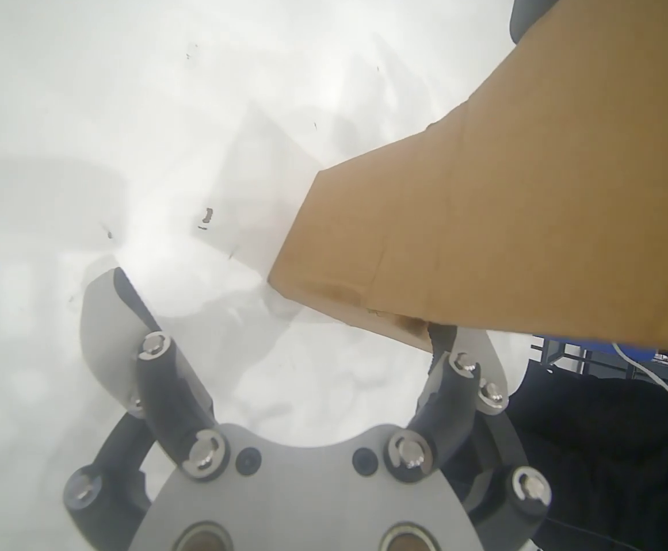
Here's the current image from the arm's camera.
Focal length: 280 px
the point at (8, 291) z distance from camera: 9.0 cm
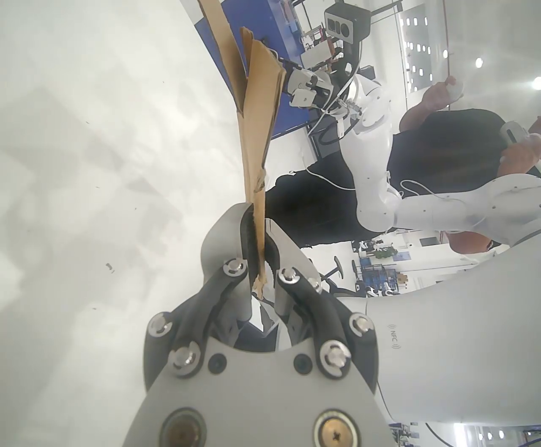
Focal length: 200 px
the point at (297, 365) z distance from camera: 5.9 cm
